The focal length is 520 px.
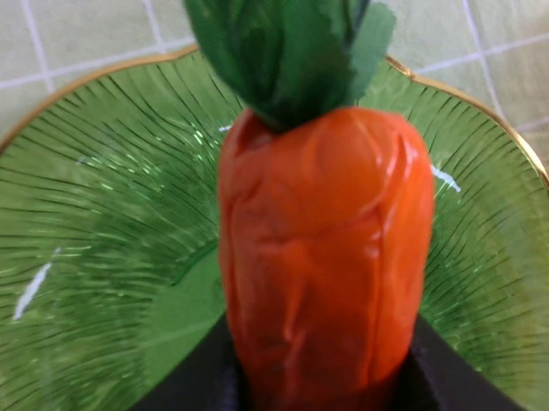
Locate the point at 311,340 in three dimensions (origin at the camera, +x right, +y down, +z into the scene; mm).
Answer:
(5, 20, 74)

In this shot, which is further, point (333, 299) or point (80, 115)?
point (80, 115)

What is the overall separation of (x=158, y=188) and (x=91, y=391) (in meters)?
0.082

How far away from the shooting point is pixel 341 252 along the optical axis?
6.9 centimetres

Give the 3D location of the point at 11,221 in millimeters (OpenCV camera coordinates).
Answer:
(-91, 6, 186)

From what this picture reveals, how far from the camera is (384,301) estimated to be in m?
0.073

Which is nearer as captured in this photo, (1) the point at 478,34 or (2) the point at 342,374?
(2) the point at 342,374

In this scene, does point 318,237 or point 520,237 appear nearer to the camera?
point 318,237

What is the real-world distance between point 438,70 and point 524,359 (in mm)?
139

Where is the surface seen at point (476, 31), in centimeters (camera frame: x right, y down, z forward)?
(9.9, -8.6, 24.9)

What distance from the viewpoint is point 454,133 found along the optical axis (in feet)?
0.687

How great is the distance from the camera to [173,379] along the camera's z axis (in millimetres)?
84

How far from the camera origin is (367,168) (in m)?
0.068

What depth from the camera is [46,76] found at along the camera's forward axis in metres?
0.226

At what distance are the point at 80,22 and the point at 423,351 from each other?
20.7 cm

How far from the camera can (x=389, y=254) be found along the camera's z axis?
2.79 inches

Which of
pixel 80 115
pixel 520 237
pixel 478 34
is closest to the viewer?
pixel 80 115

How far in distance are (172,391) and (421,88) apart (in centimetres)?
16.4

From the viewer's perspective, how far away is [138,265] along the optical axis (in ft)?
0.698

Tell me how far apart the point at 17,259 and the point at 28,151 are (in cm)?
3.8

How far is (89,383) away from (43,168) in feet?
0.273

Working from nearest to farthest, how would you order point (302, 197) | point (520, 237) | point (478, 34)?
point (302, 197) < point (520, 237) < point (478, 34)

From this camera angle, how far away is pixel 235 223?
0.245 ft
